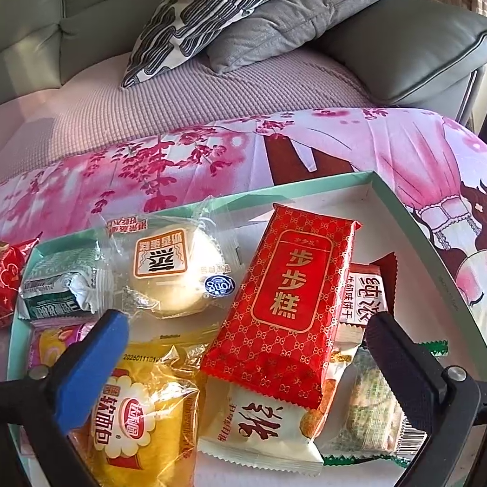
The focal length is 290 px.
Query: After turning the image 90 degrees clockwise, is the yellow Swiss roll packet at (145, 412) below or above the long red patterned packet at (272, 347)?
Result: Above
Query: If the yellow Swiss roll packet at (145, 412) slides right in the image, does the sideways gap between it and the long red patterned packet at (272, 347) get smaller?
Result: Yes
